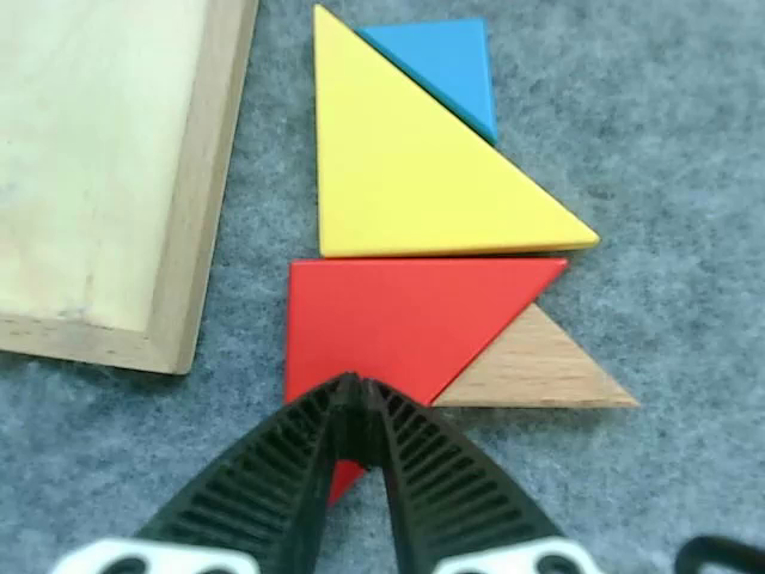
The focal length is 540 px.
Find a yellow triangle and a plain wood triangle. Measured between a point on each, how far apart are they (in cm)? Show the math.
Yellow triangle: pixel (418, 179), depth ≈ 13.7 cm
Plain wood triangle: pixel (538, 371), depth ≈ 12.9 cm
Offset across the image ≈ 5.5 cm
Depth offset = 13.7 − 12.9 = 0.8 cm
Straight-line distance = √(offset across the image² + depth offset²) = √(5.5² + 0.8²) = 5.6 cm
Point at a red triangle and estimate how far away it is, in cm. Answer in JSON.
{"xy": [395, 317], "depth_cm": 13.2}
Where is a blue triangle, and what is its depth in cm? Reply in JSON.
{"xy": [442, 60], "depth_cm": 14.2}
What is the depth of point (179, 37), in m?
0.146
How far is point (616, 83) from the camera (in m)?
0.145
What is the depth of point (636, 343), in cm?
13.5
